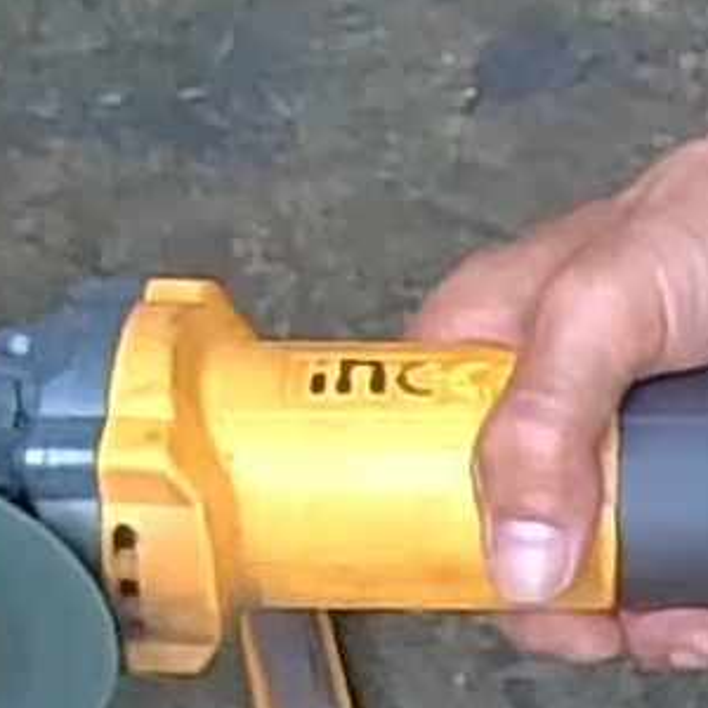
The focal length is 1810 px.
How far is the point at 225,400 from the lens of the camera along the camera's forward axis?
1.264 feet

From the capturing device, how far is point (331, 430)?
1.249 feet

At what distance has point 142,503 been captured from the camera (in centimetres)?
36.8

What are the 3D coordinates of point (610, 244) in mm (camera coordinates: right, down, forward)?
(53, -23, 373)

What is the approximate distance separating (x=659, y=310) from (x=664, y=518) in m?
0.044

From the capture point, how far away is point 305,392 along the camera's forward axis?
38.4 cm

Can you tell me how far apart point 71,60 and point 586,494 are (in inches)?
14.60

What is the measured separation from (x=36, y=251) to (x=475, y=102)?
0.166m

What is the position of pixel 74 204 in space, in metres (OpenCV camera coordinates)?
(-0.096, -0.052, 0.626)

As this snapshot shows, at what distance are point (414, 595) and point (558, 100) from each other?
306mm

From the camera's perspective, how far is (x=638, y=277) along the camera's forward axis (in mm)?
366

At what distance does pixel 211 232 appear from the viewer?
2.028 ft

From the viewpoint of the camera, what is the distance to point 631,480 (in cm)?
37.3

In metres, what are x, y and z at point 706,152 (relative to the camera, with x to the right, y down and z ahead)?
(0.076, -0.044, 0.386)

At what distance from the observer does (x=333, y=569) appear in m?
0.384

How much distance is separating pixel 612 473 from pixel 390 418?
4.7 centimetres

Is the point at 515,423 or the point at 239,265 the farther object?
the point at 239,265

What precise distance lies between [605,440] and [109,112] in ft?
1.097

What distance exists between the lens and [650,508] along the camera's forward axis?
1.228 feet
